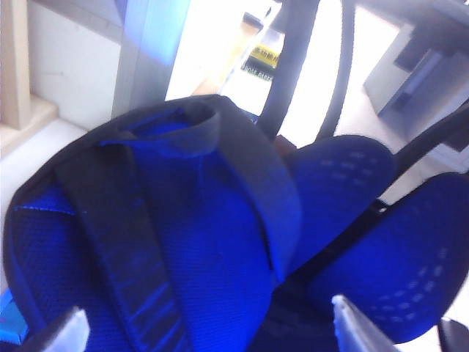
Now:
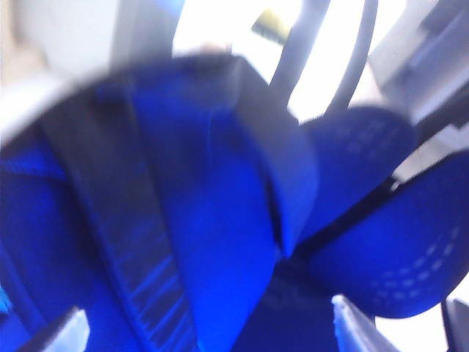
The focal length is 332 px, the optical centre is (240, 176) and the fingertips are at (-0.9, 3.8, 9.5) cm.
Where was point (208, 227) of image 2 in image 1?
[204, 255]
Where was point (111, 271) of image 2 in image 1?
[114, 296]
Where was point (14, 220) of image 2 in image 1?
[30, 249]
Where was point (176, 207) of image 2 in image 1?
[172, 237]
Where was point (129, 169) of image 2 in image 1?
[128, 205]
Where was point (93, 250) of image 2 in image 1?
[97, 277]
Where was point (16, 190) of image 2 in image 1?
[32, 224]
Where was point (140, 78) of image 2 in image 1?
[136, 127]
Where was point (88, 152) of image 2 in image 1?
[93, 191]
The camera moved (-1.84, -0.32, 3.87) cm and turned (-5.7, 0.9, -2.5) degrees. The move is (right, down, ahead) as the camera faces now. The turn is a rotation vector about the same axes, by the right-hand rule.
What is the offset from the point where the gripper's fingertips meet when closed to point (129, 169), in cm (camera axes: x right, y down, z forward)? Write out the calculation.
In image 1: (128, 205)
Lens distortion: small
Corrected for the turn = (128, 205) rotated by (5.7, -0.9, 2.5) degrees = (122, 167)
Shift in x = 122 - 129 = -7 px, too small to triangulate
Depth by eye ~ 23.8 cm
Right of the camera = (x - centre x) * depth / focal length = (129 - 240) * 23.8 / 332 = -8.0 cm
Down from the camera = (y - centre y) * depth / focal length = (169 - 176) * 23.8 / 332 = -0.5 cm
Offset = (right, down, depth) - fingertips = (-8.0, -0.5, 23.8) - (-0.9, 3.8, 9.5) = (-7.1, -4.3, 14.3) cm
Between the fingers? no
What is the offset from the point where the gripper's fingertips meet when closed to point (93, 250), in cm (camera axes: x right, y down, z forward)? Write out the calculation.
In image 1: (97, 277)
Lens distortion: small
Corrected for the turn = (97, 277) rotated by (5.7, -0.9, 2.5) degrees = (91, 236)
Shift in y = 236 - 250 = -14 px
Pixels from centre = 236 - 176 = 60 px
Depth = (focal length * move down - pixels from centre * move ahead) / shift = (332 * (-0.32) - 60 * 3.87) / (-14) = (-106.24 - 232.2) / (-14) = -338.44 / (-14) = 24.2 cm
Right of the camera = (x - centre x) * depth / focal length = (93 - 240) * 24.2 / 332 = -10.7 cm
Down from the camera = (y - centre y) * depth / focal length = (250 - 176) * 24.2 / 332 = 5.4 cm
Offset = (right, down, depth) - fingertips = (-10.7, 5.4, 24.2) - (-0.9, 3.8, 9.5) = (-9.8, 1.6, 14.7) cm
Between the fingers? no
